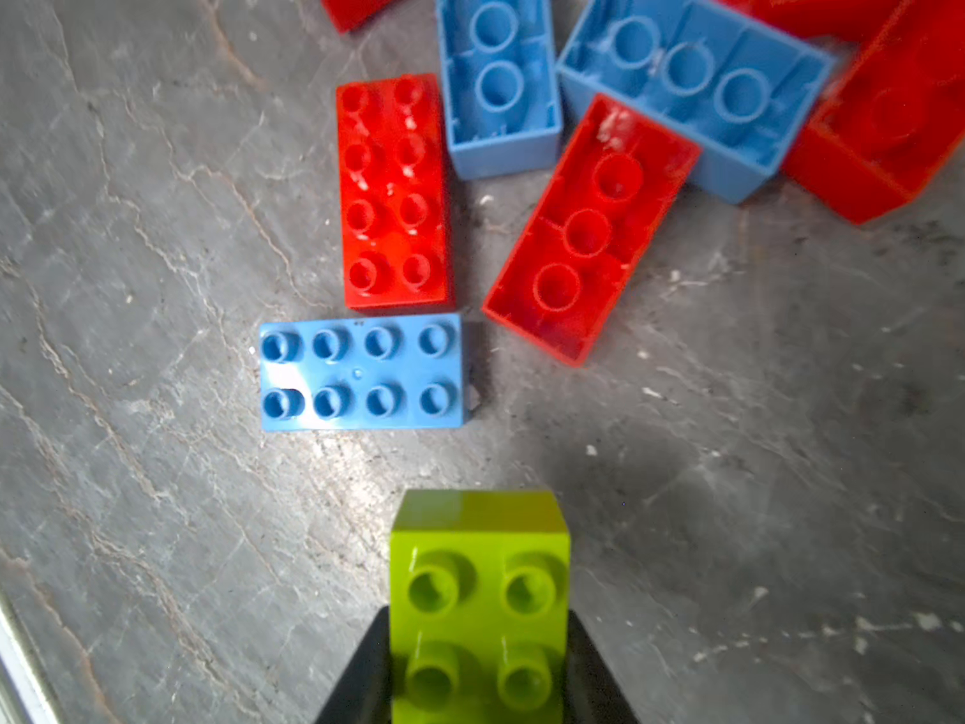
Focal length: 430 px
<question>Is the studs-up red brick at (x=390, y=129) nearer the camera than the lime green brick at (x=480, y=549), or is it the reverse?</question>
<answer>The lime green brick.</answer>
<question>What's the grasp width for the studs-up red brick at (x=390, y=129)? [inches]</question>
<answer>About 1.3 in.</answer>
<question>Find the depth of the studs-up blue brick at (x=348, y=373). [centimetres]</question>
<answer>About 12.9 cm.</answer>
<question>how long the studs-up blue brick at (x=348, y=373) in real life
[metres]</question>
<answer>About 0.063 m.</answer>
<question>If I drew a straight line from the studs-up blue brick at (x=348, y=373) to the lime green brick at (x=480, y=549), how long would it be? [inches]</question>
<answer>About 2.9 in.</answer>
